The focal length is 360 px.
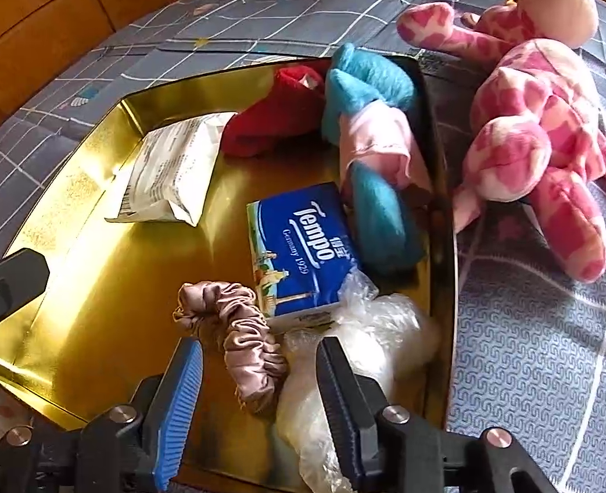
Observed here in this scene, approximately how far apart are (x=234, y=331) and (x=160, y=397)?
0.232 feet

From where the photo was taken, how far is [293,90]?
22.7cm

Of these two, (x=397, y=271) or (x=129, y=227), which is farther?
(x=129, y=227)

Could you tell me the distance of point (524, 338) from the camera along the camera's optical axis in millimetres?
158

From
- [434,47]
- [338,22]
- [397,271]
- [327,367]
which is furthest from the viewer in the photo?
[338,22]

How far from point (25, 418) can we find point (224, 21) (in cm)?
75.1

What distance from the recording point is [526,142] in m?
0.125

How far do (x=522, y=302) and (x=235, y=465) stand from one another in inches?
6.73

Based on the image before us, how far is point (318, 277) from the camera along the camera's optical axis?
16.4 cm

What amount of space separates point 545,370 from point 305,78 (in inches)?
9.18

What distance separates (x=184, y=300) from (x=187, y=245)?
63mm

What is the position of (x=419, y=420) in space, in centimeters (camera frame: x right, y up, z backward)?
(2.9, -4.1, -7.5)

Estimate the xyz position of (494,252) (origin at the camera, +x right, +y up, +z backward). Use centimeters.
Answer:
(11.5, -0.3, -19.1)

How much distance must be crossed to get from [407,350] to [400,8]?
0.493 m

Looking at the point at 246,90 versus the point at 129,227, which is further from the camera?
the point at 246,90

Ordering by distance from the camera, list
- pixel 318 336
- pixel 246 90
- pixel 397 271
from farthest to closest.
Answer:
pixel 246 90 > pixel 397 271 > pixel 318 336

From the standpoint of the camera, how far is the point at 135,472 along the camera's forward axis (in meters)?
0.055

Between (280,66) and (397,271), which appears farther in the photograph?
(280,66)

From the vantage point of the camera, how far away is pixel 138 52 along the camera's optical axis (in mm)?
505

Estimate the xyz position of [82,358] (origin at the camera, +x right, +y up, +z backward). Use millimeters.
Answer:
(-140, -74, -190)

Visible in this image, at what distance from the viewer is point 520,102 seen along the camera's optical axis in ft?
0.499

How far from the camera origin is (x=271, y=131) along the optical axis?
247mm

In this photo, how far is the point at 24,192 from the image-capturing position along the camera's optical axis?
0.325 metres
